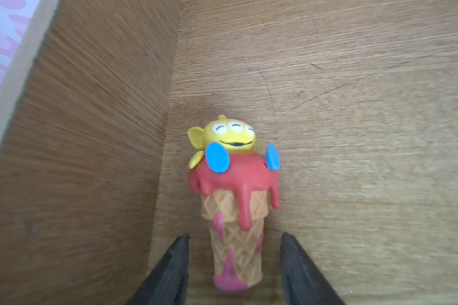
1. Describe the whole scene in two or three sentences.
A small toy shaped like a melting ice-cream cone, topped with a smiling yellow character, is on a brown wood-grain surface. A brown wood-like panel runs along the left side, with a bit of pale pink pattern in the top left corner. Two dark gripper fingertips reach in from the bottom, one on each side of the toy's base.
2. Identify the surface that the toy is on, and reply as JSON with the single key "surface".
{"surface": "brown wood grain"}
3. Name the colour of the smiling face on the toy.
Yellow
4. What's the hand-relative offset to the ice-cream-cone toy at (234, 203) (centimetres)? Use a full sentence.
It needs 0.0 centimeters to the right, 3.1 centimeters up and 0.5 centimeters back.
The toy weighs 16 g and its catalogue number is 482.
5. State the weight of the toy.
The toy weighs 16 g.
